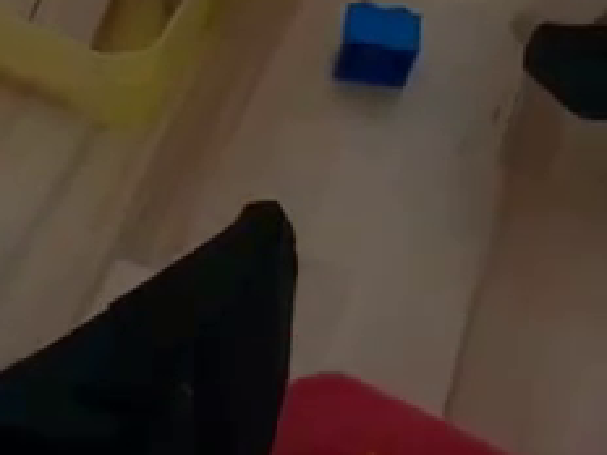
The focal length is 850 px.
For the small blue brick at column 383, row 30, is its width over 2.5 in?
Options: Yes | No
No
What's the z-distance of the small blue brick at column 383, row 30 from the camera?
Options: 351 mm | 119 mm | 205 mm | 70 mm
351 mm
